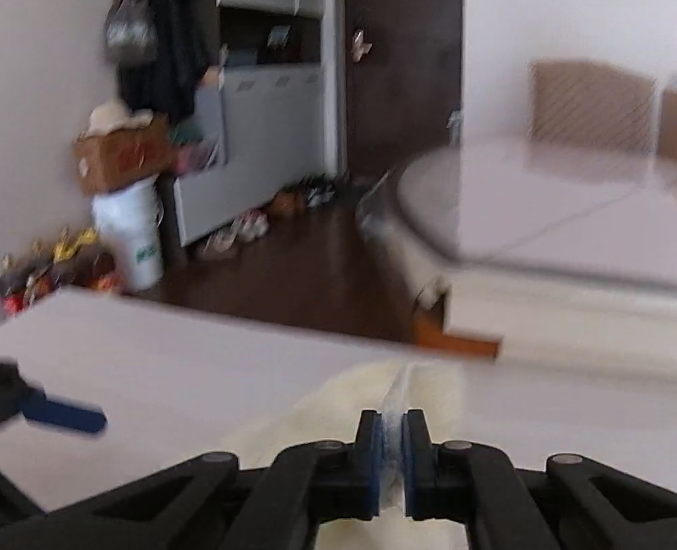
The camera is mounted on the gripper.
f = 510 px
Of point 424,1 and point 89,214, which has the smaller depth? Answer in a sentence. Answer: Of the two, point 424,1 and point 89,214, the one nearest the camera is point 89,214.
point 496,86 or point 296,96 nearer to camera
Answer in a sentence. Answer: In this photo, of point 496,86 and point 296,96, the one closer to the camera is point 496,86.
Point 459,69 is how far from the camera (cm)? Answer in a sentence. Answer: Relative to the camera, point 459,69 sits at a depth of 315 cm.
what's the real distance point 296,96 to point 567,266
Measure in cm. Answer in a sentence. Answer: Between point 296,96 and point 567,266, the distance is 302 cm.
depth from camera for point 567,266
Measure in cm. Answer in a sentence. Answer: The depth of point 567,266 is 37 cm.
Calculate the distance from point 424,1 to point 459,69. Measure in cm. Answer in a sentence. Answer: In the real scene, point 424,1 and point 459,69 are separated by 56 cm, point to point.
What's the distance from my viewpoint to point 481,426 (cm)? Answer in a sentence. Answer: In camera coordinates, point 481,426 has a depth of 34 cm.
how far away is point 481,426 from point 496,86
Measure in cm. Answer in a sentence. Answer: Between point 496,86 and point 481,426, the distance is 163 cm.
